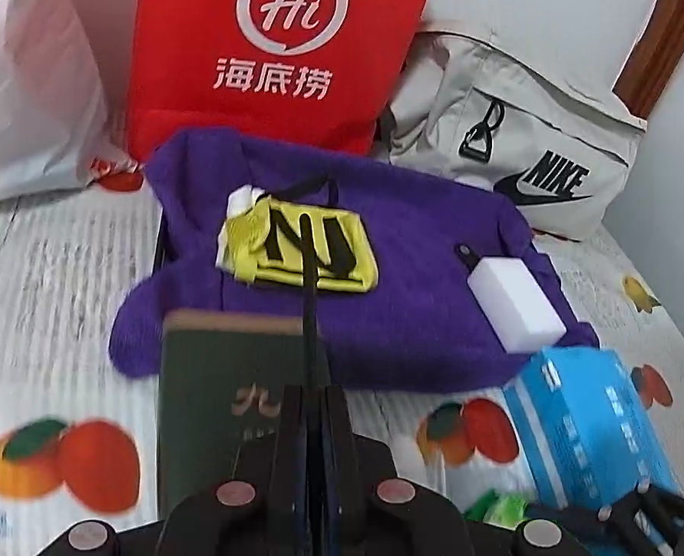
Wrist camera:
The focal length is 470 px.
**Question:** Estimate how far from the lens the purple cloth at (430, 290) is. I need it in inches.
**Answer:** Looks like 14.8 in.

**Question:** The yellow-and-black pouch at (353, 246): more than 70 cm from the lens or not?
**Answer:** no

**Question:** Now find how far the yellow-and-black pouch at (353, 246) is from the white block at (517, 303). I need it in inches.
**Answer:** Approximately 5.4 in.

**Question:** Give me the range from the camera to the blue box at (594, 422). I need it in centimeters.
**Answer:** Around 26.0 cm.

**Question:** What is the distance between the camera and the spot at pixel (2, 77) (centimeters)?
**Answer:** The camera is 20.0 cm from the spot at pixel (2, 77).

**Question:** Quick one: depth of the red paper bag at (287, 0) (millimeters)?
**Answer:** About 307 mm.

